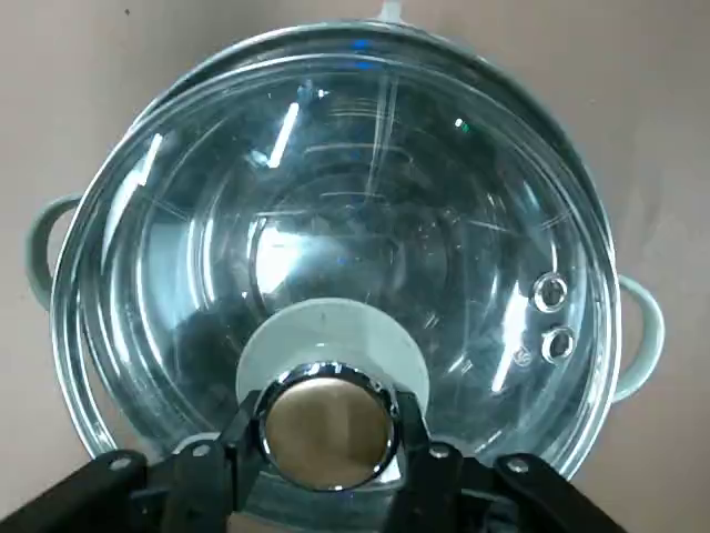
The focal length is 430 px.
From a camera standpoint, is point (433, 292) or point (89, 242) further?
point (433, 292)

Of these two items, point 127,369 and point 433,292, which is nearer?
point 127,369

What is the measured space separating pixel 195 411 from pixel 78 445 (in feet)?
0.73

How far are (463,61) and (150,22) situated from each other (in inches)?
9.13

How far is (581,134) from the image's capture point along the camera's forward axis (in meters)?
0.30

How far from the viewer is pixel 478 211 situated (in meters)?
0.22

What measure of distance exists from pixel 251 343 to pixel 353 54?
0.407 feet

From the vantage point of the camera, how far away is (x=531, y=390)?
0.694ft

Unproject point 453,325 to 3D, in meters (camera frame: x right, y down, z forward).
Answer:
(0.054, 0.030, 0.244)

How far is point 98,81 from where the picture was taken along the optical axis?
299mm

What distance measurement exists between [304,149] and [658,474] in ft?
1.27

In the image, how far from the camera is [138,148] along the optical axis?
176mm

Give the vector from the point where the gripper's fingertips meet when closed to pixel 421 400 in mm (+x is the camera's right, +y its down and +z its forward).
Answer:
(32, -4, 1)

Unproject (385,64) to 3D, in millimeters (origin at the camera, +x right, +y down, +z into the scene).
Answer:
(12, -88, 181)

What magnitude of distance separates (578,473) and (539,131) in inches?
12.19

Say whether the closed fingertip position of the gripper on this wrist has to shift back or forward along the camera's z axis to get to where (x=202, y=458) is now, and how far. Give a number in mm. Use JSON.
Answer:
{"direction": "back", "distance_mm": 53}

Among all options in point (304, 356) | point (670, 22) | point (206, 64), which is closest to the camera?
point (304, 356)

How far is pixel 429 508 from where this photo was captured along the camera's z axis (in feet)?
0.26

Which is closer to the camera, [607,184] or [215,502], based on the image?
[215,502]

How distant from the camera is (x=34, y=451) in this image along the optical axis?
0.37 m

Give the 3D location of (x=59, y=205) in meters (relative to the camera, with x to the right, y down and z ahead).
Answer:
(-0.138, -0.031, 0.199)

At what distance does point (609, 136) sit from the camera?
0.984 ft

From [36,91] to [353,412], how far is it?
0.33 meters

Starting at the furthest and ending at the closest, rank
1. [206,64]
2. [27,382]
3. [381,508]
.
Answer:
[27,382], [381,508], [206,64]

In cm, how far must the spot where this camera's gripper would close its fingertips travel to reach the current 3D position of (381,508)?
10.7

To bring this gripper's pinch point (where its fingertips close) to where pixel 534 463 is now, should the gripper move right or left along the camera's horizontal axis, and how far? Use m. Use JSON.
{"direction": "right", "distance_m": 0.050}

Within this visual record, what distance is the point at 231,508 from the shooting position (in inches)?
3.80
